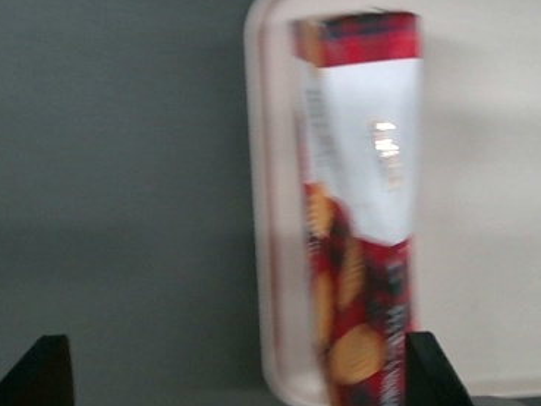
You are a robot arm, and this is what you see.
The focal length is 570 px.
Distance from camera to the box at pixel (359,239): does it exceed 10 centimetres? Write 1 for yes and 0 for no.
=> 1
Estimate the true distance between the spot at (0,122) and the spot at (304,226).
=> around 18.4 centimetres
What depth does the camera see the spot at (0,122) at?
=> around 32.0 centimetres
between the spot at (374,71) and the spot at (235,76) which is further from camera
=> the spot at (235,76)
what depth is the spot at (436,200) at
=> around 34.1 centimetres
